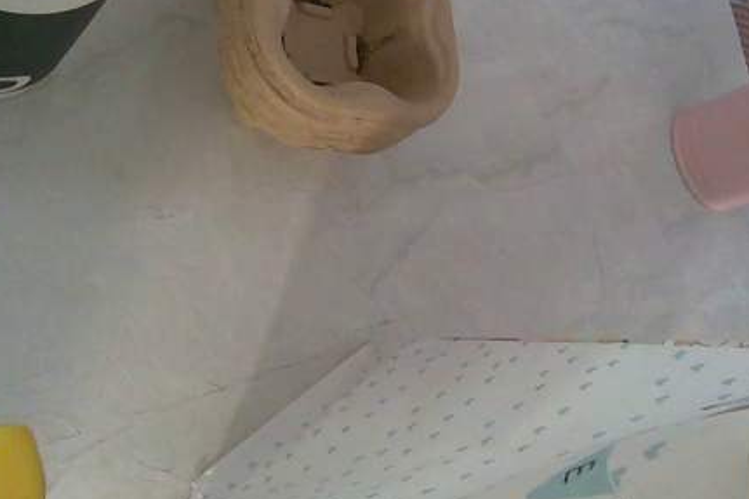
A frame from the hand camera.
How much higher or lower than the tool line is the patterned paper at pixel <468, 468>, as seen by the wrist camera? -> Jog 5.8 cm down.
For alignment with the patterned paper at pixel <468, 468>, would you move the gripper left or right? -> Going by the photo, right.
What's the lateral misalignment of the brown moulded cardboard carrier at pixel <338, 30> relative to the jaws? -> I'd say 1.1 cm to the left.
